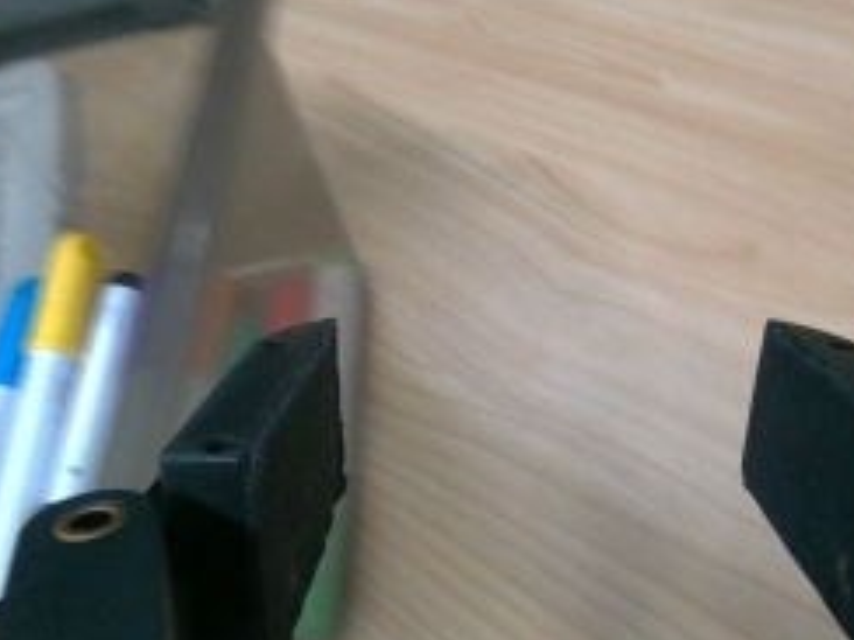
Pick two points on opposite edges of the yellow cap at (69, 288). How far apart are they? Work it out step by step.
Real size ≈ 4.3 cm
Opposite edges: (54, 350), (83, 235)
Size in pixels = √((83 - 54)² + (350 - 235)²) = 119 px
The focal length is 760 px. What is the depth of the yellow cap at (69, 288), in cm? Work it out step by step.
Depth = focal length × real size / size in pixels = 760 × 4.3 / 119 = 27.5 cm
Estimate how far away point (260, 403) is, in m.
0.079
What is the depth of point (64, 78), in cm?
40.9
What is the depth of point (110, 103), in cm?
39.1
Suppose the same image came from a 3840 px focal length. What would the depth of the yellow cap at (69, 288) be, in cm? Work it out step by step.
Depth = focal length × real size / size in pixels = 3840 × 4.3 / 119 = 138.8 cm
